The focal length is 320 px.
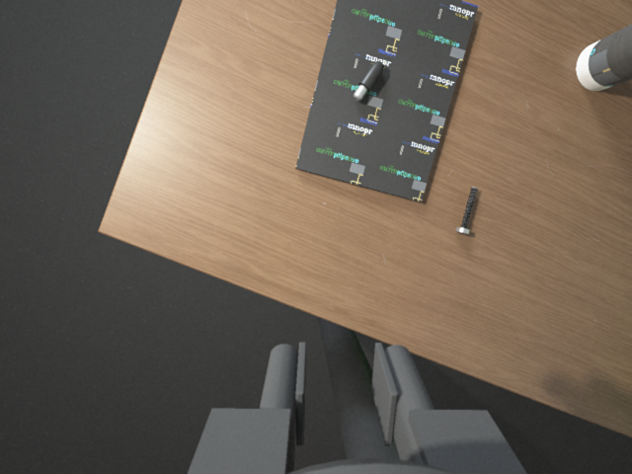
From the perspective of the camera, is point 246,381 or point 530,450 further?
point 530,450

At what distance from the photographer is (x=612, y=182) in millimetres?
390

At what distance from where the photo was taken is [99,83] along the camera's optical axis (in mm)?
1105

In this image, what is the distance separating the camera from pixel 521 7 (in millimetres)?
358

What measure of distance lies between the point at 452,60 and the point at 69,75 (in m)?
1.287

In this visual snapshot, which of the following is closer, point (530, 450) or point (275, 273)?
point (275, 273)

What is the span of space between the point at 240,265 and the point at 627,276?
482 millimetres

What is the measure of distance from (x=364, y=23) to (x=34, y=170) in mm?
1299

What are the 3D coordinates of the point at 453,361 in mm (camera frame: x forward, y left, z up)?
(404, -173, -157)

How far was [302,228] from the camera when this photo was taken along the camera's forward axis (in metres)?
0.371

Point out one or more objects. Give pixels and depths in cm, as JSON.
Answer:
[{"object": "book", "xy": [399, 102], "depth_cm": 35.2}, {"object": "plug", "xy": [368, 80], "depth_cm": 33.3}, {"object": "bolt", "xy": [467, 211], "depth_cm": 37.2}]

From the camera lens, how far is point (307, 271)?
0.377 m

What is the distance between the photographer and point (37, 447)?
124.6 cm

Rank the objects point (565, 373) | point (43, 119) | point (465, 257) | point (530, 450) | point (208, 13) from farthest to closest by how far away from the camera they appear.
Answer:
point (530, 450)
point (43, 119)
point (565, 373)
point (465, 257)
point (208, 13)

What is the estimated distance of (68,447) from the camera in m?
1.255

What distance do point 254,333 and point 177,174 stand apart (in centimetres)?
100.5

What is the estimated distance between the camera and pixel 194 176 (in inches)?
13.98

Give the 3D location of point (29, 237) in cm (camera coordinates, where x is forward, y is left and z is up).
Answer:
(115.0, 102.4, -0.2)
